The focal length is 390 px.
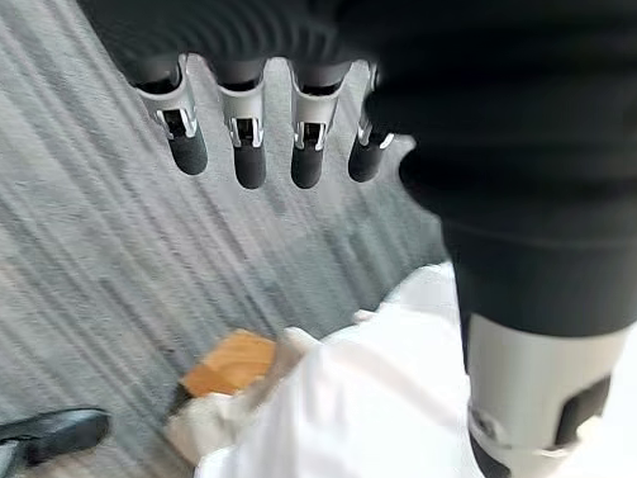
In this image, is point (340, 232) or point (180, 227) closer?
point (180, 227)

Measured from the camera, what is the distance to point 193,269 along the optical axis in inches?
23.07

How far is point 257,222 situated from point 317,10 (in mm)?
591

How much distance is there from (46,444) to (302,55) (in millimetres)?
578

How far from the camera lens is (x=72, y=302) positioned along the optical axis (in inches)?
19.77

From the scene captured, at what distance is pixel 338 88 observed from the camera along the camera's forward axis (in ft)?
0.428

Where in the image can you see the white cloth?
[336, 434]

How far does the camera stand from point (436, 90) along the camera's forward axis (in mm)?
58

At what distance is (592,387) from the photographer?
6.5 centimetres

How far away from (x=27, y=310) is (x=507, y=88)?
1.906 ft

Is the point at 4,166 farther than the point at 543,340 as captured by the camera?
Yes

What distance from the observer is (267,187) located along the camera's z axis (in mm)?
659

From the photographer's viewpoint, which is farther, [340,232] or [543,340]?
[340,232]

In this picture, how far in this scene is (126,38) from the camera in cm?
8.3

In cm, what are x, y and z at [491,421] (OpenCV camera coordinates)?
(3.3, 3.5, 7.4)

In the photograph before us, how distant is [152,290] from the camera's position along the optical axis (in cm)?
55.4

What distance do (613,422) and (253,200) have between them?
52.1 centimetres

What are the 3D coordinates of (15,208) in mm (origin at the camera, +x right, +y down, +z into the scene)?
(-368, -37, 476)
